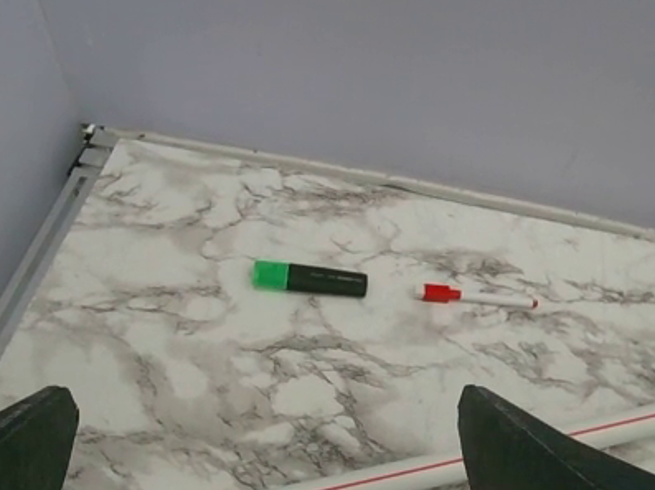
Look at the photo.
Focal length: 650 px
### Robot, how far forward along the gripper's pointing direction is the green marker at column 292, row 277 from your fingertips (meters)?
~0.33 m

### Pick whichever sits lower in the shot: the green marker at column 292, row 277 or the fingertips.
the fingertips

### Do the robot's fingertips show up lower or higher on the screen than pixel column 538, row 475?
higher

